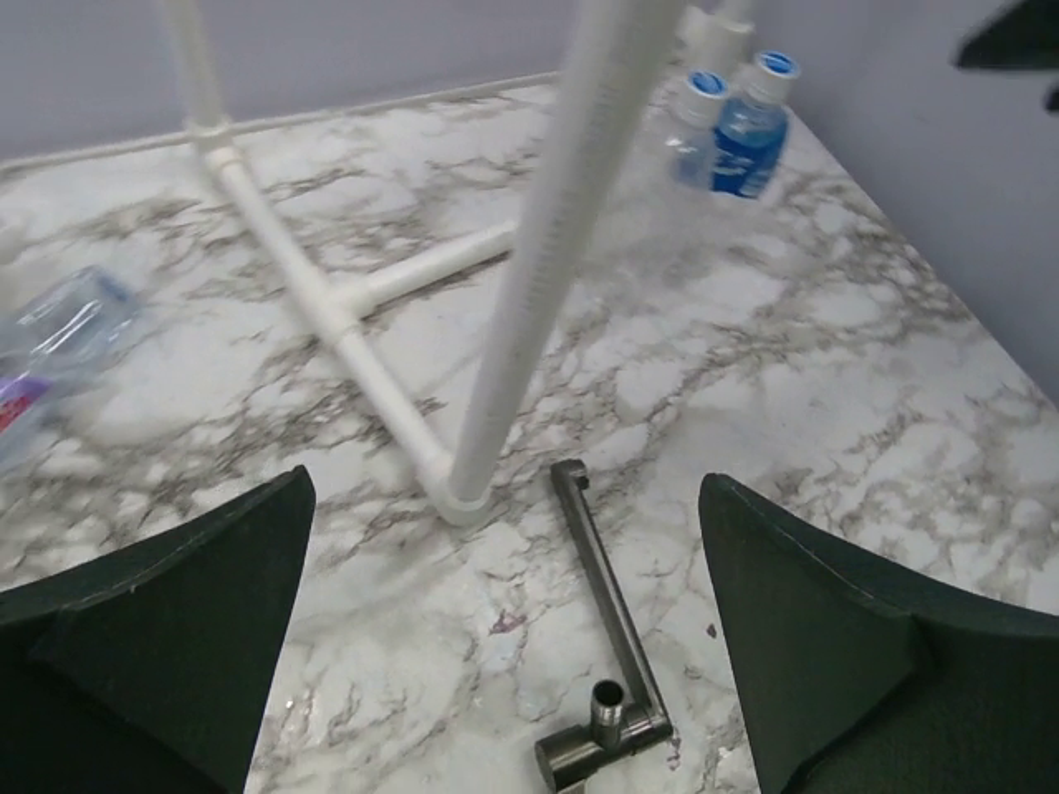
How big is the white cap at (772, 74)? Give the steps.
Actual size ≈ 3.4 cm
Edge pixels: (763, 100), (781, 54)
Apparent size = √((781 − 763)² + (100 − 54)²) = 49 px
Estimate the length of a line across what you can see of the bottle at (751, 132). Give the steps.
Actual size ≈ 11.1 cm
Edge pixels: (737, 194), (770, 52)
Apparent size = √((770 − 737)² + (194 − 52)²) = 146 px
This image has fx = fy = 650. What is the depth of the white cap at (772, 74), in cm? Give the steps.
Depth = focal length × actual size ÷ apparent size = 650 × 3.4 ÷ 49 = 45.1 cm
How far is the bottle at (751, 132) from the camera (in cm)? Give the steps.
Depth = focal length × actual size ÷ apparent size = 650 × 11.1 ÷ 146 = 49.4 cm
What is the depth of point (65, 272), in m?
0.493
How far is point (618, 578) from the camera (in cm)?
46.4
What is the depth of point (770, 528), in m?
0.106
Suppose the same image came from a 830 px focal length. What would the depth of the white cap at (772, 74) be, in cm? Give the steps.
Depth = focal length × actual size ÷ apparent size = 830 × 3.4 ÷ 49 = 57.6 cm
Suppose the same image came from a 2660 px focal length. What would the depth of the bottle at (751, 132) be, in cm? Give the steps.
Depth = focal length × actual size ÷ apparent size = 2660 × 11.1 ÷ 146 = 202.2 cm
